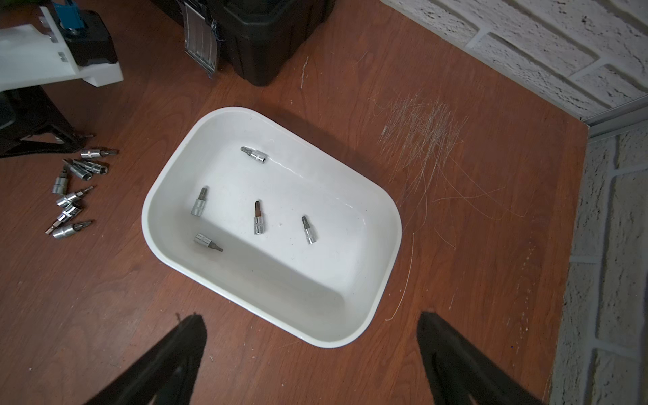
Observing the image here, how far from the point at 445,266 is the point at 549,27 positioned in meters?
0.376

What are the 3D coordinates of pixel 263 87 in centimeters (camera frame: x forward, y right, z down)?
(31.8, -6.9, -14.5)

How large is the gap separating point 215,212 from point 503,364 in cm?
43.2

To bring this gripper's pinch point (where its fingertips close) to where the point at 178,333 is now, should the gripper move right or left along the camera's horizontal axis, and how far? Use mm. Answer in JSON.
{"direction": "left", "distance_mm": 48}

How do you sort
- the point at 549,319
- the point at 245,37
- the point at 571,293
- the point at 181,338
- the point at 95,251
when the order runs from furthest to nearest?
the point at 571,293 > the point at 549,319 > the point at 95,251 > the point at 245,37 > the point at 181,338

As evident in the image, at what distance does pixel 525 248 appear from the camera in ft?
1.141

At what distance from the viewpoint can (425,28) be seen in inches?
16.45

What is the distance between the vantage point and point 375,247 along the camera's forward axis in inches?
10.83

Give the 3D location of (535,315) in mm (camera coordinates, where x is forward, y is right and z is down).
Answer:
(332, 326, 159)

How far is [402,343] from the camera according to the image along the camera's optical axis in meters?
0.294

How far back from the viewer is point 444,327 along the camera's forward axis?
85 millimetres

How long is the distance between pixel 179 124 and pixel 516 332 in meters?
0.534

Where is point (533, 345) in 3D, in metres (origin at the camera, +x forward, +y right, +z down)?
(0.324, 0.317, 0.195)

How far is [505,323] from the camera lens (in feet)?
1.059

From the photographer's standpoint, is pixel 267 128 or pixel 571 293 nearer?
pixel 267 128

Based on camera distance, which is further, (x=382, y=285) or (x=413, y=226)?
(x=413, y=226)

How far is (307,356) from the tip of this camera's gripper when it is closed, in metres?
0.219

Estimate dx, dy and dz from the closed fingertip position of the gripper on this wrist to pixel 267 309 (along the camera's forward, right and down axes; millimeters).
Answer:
(126, -45, 50)

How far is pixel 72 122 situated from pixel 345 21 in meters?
0.396

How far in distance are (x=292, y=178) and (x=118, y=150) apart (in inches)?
8.28

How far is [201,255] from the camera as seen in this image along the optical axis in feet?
0.849

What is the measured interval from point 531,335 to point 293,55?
514 millimetres

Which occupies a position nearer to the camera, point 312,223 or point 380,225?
point 380,225

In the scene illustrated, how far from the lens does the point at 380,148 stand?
13.18 inches

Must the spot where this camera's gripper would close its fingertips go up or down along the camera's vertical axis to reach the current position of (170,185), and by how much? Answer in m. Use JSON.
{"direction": "up", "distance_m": 0.063}

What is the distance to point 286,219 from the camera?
291mm

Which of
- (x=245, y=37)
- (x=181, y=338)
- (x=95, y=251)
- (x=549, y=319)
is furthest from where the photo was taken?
(x=549, y=319)
